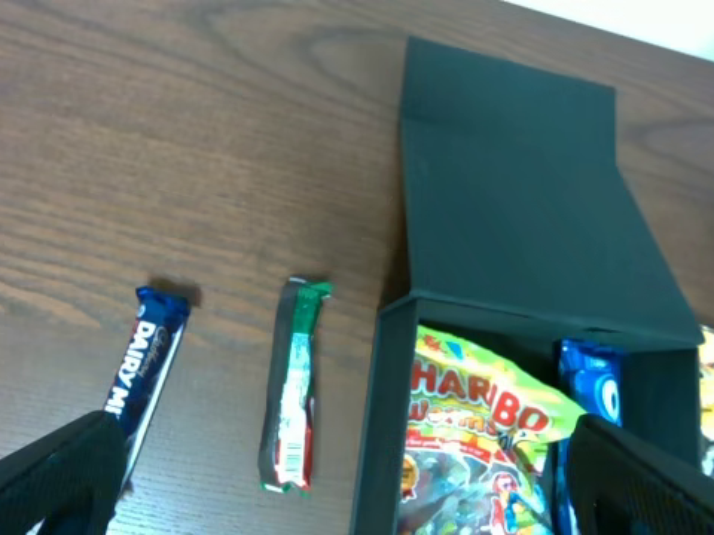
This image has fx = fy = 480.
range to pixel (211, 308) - 13.1 inches
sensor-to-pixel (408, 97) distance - 15.8 inches
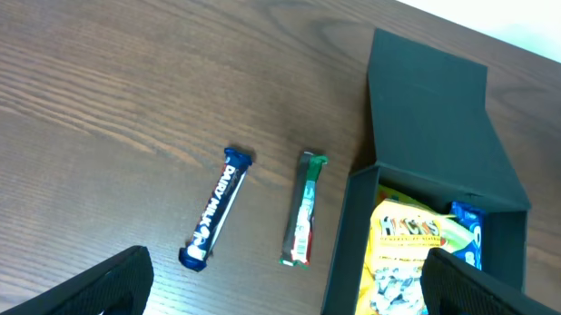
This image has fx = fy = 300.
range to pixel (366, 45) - 17.5 inches
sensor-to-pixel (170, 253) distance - 13.4 inches
